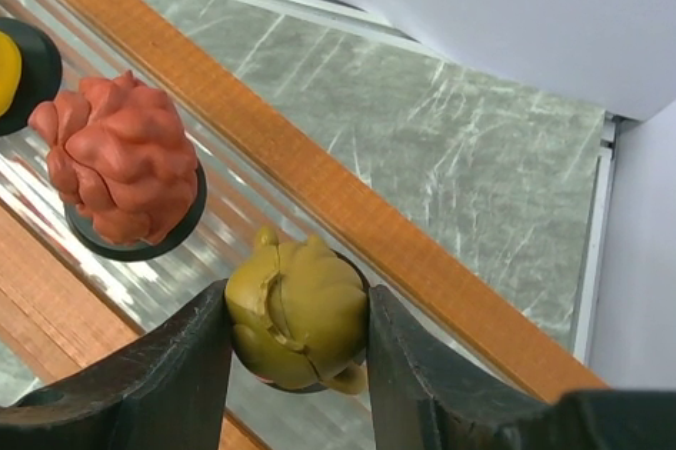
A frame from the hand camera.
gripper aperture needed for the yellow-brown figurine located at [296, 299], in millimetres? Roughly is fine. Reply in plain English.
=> It's about 30 mm across.
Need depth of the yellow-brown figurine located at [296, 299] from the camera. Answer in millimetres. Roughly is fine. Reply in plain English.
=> It's about 116 mm away.
